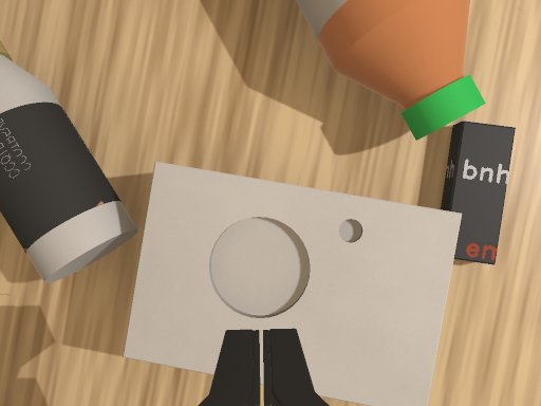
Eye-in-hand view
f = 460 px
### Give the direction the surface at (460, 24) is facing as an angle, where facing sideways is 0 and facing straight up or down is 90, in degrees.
39 deg

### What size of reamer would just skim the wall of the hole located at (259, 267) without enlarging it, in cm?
3.9 centimetres

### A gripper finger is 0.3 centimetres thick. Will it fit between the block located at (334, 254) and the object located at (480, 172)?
yes

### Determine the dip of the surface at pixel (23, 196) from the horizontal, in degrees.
4 deg

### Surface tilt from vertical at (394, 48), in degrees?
47 deg

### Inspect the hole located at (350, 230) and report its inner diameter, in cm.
0.9 centimetres

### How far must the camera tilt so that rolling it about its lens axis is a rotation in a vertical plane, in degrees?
86 deg

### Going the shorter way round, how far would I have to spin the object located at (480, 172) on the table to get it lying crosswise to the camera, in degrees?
82 deg

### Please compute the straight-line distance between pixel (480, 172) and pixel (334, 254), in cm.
8.1 centimetres

